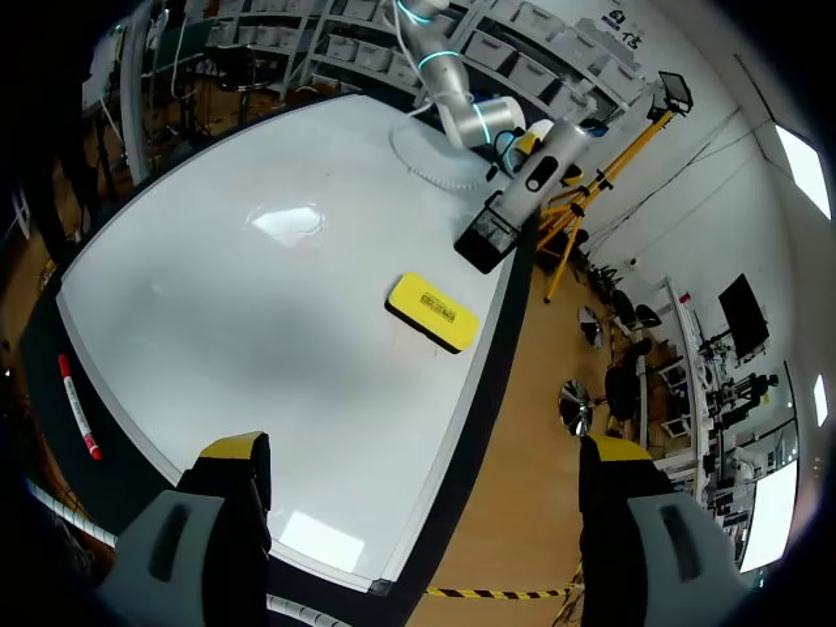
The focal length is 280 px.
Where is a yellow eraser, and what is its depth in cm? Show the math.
Position in the image: (419, 303)
Endpoints: (394, 287), (472, 340)
Span in the image = √((472 - 394)² + (340 - 287)²) = 94 px
True span ≈ 11.0 cm
Distance from the camera = focal length × true span / span in the image = 280 × 11.0 / 94 = 32.8 cm
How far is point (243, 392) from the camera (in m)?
0.212
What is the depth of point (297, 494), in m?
0.192
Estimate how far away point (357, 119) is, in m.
0.515
